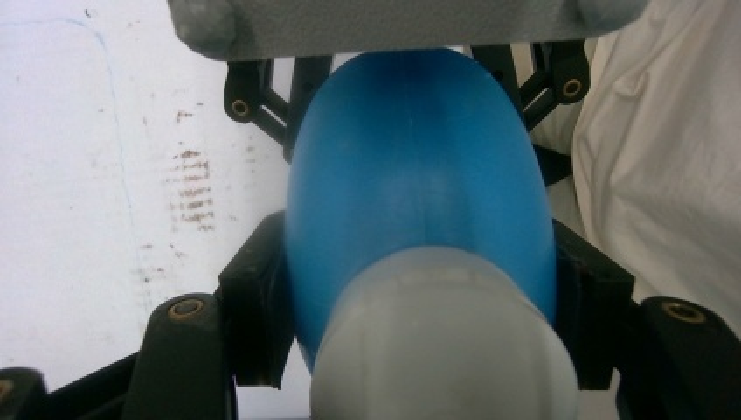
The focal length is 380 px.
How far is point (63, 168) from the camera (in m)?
0.339
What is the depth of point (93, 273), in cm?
35.3
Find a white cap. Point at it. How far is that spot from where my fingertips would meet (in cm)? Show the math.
Where the fingertips would meet: at (402, 236), depth ≈ 11.4 cm
White cap: at (441, 349), depth ≈ 5.5 cm
Forward = object depth - fingertip depth = 5.5 - 11.4 = -5.9 cm
Right of the fingertips ≈ 0.1 cm
Down from the fingertips ≈ 1.3 cm
Straight-line distance = √(forward² + right² + down²) = √((-5.9)² + 0.1² + 1.3²) = 6.0 cm
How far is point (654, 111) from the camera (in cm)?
37.7
